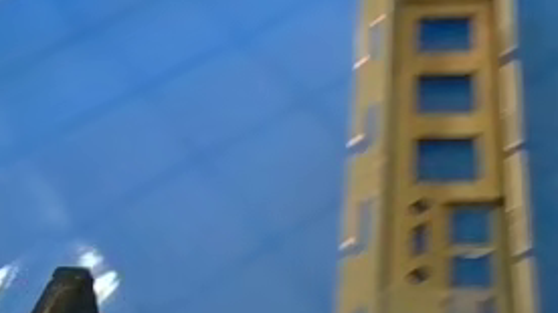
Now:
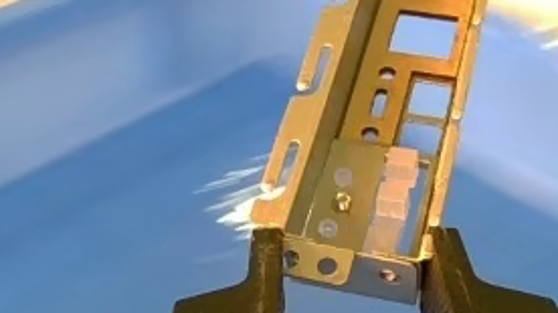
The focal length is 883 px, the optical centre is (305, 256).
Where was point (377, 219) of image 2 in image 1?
moved
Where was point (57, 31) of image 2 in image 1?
out of view
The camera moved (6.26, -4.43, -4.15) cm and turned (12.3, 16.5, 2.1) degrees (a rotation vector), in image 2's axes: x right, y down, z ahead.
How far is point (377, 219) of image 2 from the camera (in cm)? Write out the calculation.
In image 1: it moved, so can't triangulate
Depth ≈ 17.2 cm
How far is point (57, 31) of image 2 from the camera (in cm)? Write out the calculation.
In image 1: out of view, so can't triangulate
Depth ≈ 40.0 cm
